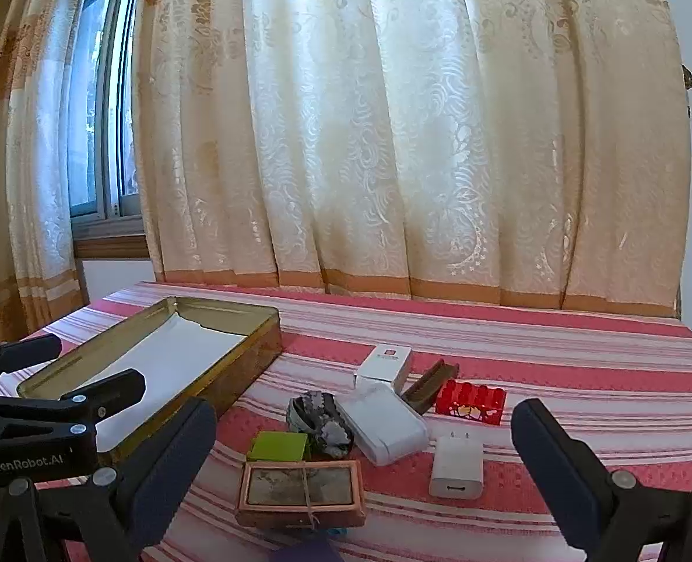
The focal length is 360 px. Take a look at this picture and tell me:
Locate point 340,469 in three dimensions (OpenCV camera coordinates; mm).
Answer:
(-4, 112, 193)

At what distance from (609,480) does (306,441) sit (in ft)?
0.727

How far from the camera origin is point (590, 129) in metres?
0.404

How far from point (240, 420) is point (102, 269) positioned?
2.905ft

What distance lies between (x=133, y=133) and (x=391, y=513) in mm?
828

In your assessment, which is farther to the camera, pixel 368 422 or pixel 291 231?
pixel 291 231

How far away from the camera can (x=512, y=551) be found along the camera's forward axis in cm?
15.9

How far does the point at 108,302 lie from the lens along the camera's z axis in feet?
2.081

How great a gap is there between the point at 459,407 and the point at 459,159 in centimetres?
36.8

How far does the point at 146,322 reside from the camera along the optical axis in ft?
1.464

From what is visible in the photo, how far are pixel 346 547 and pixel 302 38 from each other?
28.75 inches

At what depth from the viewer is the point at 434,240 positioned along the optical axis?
568 mm

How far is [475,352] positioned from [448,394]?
0.416 feet

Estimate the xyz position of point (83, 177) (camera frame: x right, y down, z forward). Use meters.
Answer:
(-0.908, -0.366, 0.955)

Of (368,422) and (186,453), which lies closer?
(186,453)

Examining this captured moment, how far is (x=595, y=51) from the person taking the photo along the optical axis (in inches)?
13.85

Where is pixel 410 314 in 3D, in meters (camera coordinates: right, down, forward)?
(0.099, 0.051, 0.542)

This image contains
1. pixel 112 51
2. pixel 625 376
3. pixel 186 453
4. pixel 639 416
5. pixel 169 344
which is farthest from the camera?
pixel 112 51

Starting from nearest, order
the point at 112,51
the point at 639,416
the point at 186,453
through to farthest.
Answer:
the point at 186,453, the point at 639,416, the point at 112,51

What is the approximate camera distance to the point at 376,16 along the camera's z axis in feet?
1.535

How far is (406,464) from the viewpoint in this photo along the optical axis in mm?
252

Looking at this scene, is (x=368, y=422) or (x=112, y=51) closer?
(x=368, y=422)

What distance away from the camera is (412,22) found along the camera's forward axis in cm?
45.3
